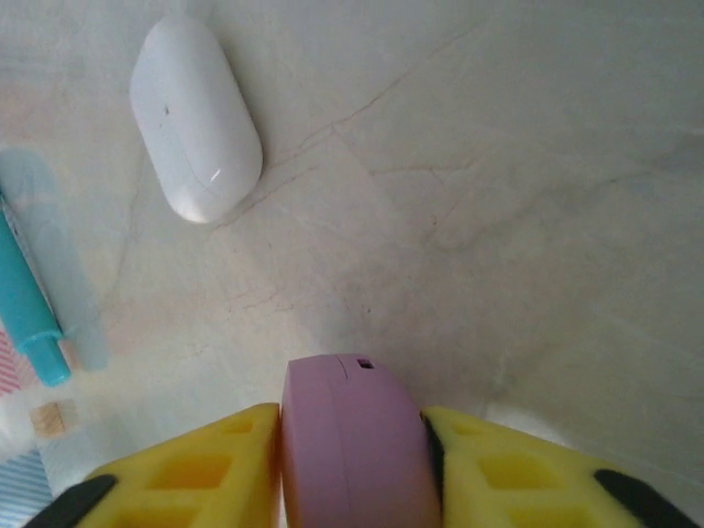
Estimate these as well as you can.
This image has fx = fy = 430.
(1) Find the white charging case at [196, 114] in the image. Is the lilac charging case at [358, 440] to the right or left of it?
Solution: right
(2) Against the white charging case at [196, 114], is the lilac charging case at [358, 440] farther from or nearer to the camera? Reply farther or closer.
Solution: closer
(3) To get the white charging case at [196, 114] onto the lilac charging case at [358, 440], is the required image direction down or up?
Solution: down
